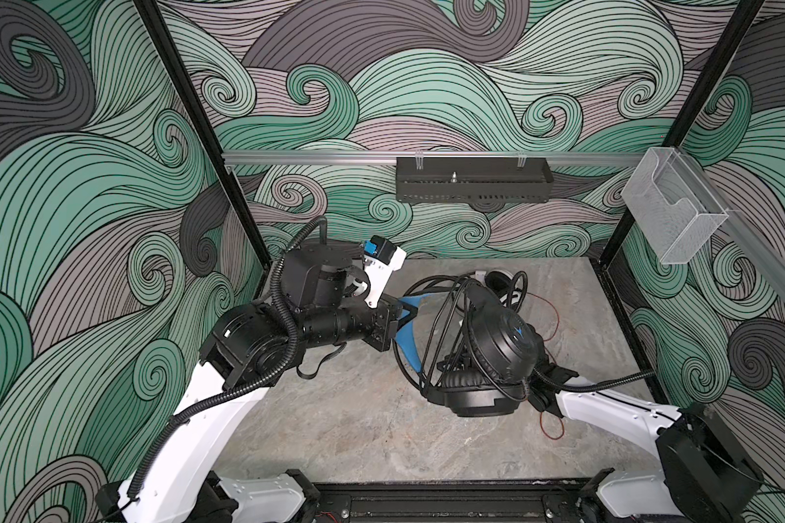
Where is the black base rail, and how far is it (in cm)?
(566, 501), 76.3 cm
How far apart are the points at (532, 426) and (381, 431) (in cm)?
37.1
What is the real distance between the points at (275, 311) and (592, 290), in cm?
106.6
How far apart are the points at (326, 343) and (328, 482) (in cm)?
51.6
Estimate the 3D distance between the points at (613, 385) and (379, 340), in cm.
35.9
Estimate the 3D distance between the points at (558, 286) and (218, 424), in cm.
106.8
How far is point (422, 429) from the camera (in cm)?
87.2
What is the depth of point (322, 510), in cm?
74.5
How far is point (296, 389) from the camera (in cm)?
93.7
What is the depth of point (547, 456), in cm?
83.1
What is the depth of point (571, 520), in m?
0.74
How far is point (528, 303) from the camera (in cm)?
113.0
